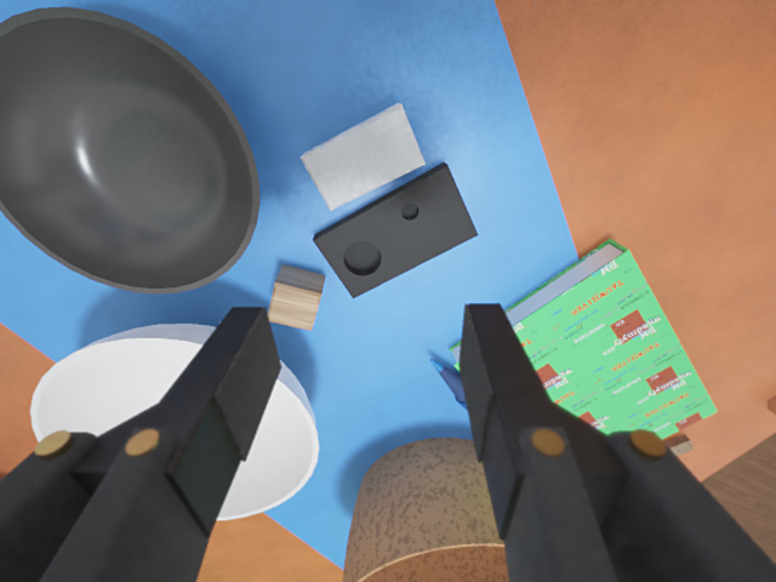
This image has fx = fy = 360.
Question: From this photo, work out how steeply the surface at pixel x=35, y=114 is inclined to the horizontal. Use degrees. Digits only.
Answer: 50

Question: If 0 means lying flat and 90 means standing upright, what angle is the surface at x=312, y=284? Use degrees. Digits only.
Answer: 90

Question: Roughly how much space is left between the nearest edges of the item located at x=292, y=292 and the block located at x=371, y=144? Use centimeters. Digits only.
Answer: 4.4

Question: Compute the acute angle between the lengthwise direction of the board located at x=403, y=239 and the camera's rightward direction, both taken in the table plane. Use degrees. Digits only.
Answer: 28

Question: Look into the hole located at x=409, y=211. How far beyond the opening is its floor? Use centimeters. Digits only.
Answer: 0.6

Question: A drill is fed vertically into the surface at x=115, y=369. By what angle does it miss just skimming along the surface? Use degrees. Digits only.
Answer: 43

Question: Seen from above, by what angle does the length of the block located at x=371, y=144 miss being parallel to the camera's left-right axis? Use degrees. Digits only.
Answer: 25

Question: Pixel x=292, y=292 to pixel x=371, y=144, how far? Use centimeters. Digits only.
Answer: 8.5

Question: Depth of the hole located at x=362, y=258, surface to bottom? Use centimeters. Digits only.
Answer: 0.8

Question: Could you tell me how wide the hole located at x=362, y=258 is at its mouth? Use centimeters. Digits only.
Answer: 2.1

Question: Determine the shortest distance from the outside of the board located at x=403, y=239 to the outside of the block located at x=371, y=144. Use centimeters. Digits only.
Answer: 0.8

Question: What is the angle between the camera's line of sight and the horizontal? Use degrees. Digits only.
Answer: 61

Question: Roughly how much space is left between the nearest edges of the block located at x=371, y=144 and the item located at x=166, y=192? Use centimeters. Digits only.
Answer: 2.0

